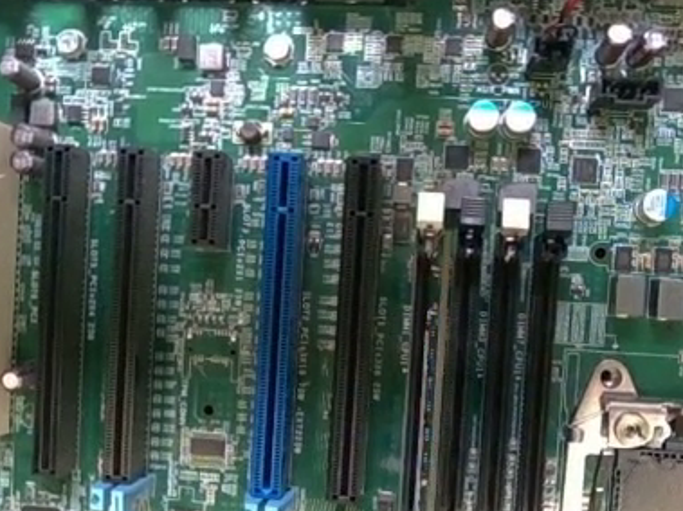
- Find the real distance, not the image one, between point (x=101, y=62) and point (x=577, y=274). I need it in inches. No need to be exact. Leave out the unit.
= 6
- What's the distance to point (x=523, y=477) from the camera position in inches? No need to be exact. Leave out the unit.
= 7
- How far back from the lens is point (x=101, y=62) in inches? No need to be exact. Leave out the unit.
= 8
- Distance of point (x=339, y=258) relative to point (x=523, y=477) in inches? No need to be exact. Leave out the unit.
= 3
- What depth does the camera see point (x=310, y=125) at in inches? No need to be exact. Leave out the unit.
= 8
- Can you tell how far point (x=678, y=215) is from the camera in inches? No need to be exact. Leave out the unit.
= 7
